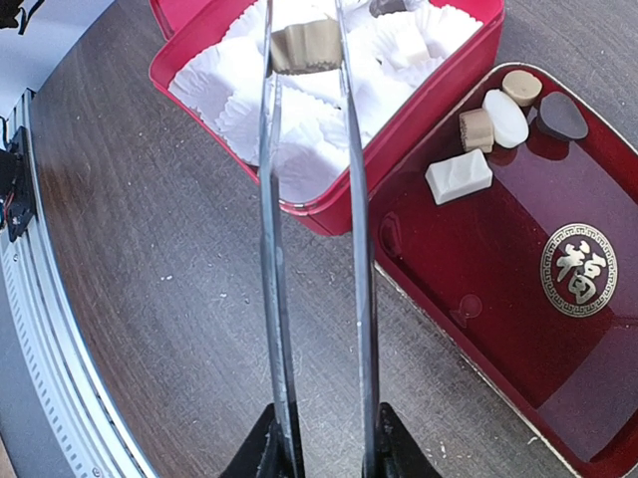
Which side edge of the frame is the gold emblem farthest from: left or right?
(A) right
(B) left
B

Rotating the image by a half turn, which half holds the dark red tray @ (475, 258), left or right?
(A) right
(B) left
B

